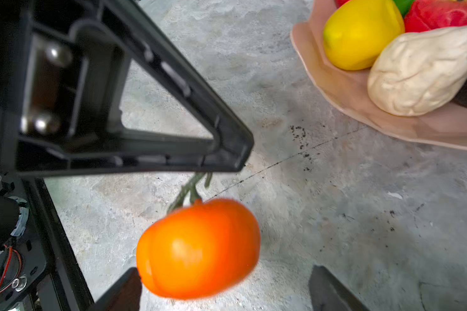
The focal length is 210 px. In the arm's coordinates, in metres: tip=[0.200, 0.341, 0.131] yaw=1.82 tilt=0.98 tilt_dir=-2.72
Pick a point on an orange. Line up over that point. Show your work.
Orange: pixel (197, 249)
Where the gripper would land: (222, 278)
Error right in the picture ≈ 0.001 m
Error up in the picture ≈ 0.007 m
Picture right, in the arm's axes = (cos(yaw), sin(yaw)) = (cos(1.82), sin(1.82)) = (-0.247, 0.969)
Picture up, in the arm's axes = (-sin(yaw), cos(yaw)) = (-0.969, -0.247)
Move = error right × picture right + error up × picture up = 0.001 × (-0.247, 0.969) + 0.007 × (-0.969, -0.247) = (-0.007, -0.001) m
Target = tip + move = (0.200, 0.341) + (-0.007, -0.001) = (0.193, 0.340) m
Distance to move = √((-0.007)² + (-0.001)²) = 0.007 m
Lined up already (within 0.02 m)? 0.007 < 0.02, so yes
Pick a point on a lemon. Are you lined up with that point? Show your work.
Lemon: pixel (362, 32)
Where the gripper would land: (222, 278)
Error right in the picture ≈ 0.121 m
Error up in the picture ≈ 0.189 m
Picture right, in the arm's axes = (cos(yaw), sin(yaw)) = (cos(1.82), sin(1.82)) = (-0.247, 0.969)
Picture up, in the arm's axes = (-sin(yaw), cos(yaw)) = (-0.969, -0.247)
Move = error right × picture right + error up × picture up = 0.121 × (-0.247, 0.969) + 0.189 × (-0.969, -0.247) = (-0.213, 0.071) m
Target = tip + move = (0.200, 0.341) + (-0.213, 0.071) = (-0.013, 0.412) m
Distance to move = √((-0.213)² + 0.071²) = 0.225 m
Lined up (within 0.02 m)? 0.225 ≥ 0.02, so no
